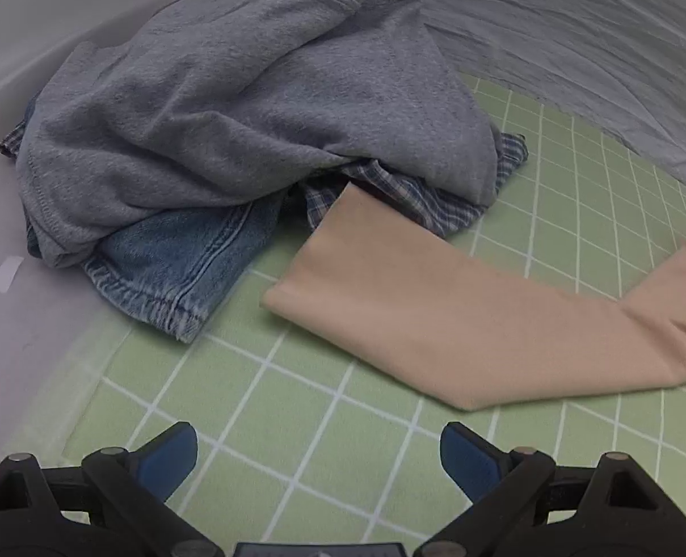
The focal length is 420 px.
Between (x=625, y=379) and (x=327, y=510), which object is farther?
(x=625, y=379)

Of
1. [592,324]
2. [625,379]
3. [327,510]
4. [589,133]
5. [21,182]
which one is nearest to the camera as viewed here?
[327,510]

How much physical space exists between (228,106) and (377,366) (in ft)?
0.497

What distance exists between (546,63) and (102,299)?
482 mm

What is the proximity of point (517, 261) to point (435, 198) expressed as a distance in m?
0.066

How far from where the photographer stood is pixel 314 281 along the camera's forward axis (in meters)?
0.215

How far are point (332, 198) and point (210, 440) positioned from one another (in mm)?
135

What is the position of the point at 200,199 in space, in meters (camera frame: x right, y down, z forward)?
(-0.075, -0.043, 0.215)

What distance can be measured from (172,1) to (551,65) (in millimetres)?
445

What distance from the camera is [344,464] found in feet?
0.556

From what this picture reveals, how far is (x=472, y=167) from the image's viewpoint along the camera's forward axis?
0.241 m

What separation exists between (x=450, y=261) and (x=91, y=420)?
8.17 inches

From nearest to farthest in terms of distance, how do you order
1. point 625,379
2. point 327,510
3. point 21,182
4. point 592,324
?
point 327,510
point 21,182
point 625,379
point 592,324

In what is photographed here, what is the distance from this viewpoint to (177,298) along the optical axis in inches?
7.53

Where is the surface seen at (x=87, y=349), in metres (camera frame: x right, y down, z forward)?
(-0.133, 0.034, 0.190)

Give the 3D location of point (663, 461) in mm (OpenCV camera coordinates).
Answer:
(188, 97, 176)

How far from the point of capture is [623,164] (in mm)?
367

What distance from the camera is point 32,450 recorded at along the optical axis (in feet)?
0.500

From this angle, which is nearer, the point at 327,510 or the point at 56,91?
the point at 327,510

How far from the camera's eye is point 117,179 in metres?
0.196

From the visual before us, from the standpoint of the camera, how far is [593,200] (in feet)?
1.026

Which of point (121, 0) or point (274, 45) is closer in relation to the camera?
point (274, 45)

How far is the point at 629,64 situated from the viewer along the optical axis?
353 mm
